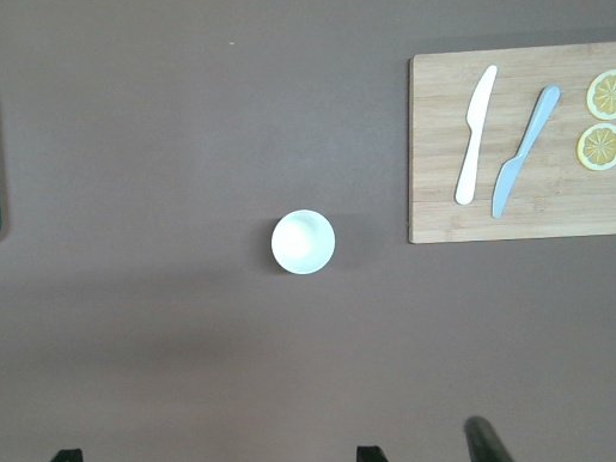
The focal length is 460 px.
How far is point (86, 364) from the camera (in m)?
0.68
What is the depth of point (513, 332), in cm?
65.2
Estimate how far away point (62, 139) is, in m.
0.62
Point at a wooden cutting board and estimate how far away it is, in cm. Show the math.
Position in the image: (560, 199)
Endpoints: (516, 49), (524, 237)
Span in pixels = √((524 − 516)² + (237 − 49)²) = 188 px
Real span ≈ 23.8 cm
Depth = focal length × real span ÷ span in pixels = 460 × 23.8 ÷ 188 = 58.2 cm
